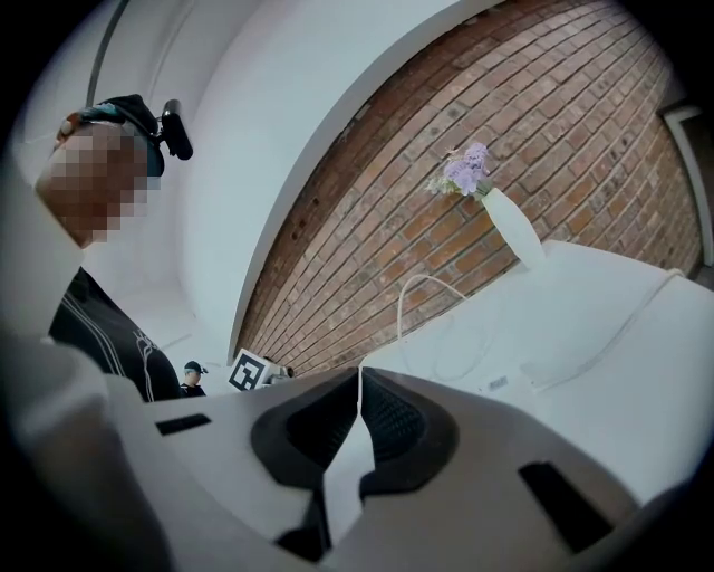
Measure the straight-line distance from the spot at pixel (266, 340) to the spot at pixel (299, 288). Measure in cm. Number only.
73.7
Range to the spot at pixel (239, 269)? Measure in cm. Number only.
81.3
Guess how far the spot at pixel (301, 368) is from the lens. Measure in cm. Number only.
109.7
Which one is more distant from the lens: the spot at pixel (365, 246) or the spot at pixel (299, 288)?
spot at pixel (299, 288)
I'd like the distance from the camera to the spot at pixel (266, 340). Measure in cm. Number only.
123.8
